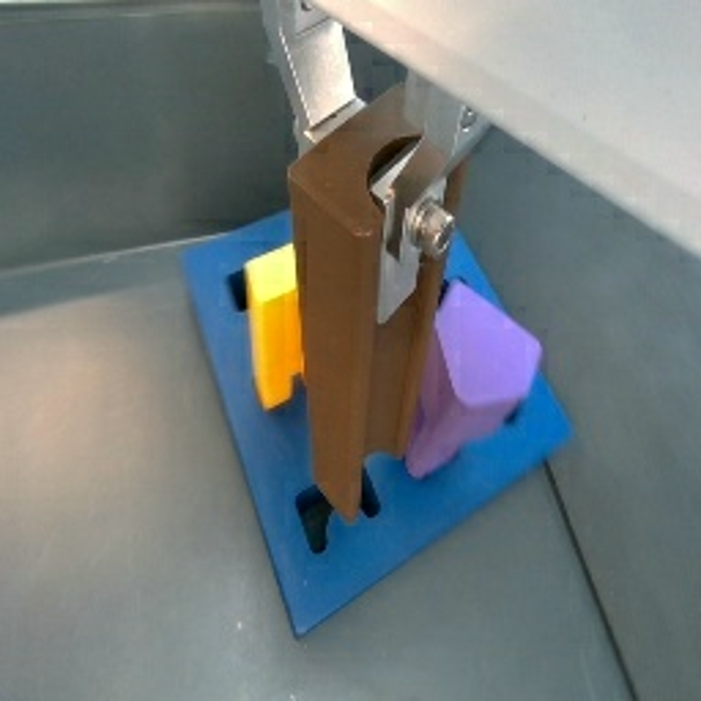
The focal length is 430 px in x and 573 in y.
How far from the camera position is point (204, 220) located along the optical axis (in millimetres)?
402

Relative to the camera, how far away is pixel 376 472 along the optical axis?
29.1 cm

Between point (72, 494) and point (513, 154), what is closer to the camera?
point (72, 494)

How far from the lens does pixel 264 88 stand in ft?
1.173

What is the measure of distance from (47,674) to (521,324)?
0.406 metres

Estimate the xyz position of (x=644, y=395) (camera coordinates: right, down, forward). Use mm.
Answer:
(229, 26, 320)

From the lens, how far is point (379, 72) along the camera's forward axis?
1.231 ft

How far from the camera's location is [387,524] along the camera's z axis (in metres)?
0.279

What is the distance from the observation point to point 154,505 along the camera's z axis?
0.312 metres

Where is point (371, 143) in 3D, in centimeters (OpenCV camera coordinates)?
(0.8, -4.4, 12.0)

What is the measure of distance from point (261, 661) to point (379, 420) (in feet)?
0.565

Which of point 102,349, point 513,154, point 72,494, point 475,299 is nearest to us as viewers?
point 475,299

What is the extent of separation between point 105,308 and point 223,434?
13.7 centimetres

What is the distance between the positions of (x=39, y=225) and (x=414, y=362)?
34.6 centimetres

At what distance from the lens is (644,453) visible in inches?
12.40

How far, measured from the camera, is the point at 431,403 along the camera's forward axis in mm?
234

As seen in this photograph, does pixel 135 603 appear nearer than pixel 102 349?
Yes

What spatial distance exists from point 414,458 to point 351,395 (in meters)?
0.143

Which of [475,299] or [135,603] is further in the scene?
[135,603]

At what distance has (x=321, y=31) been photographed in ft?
0.367

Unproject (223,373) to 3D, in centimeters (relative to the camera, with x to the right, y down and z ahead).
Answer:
(-8.5, 1.2, 30.4)

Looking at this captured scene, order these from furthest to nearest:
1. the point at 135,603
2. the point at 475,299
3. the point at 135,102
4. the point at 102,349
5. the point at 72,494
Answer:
the point at 102,349 → the point at 135,102 → the point at 72,494 → the point at 135,603 → the point at 475,299

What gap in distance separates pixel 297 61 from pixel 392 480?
222 mm
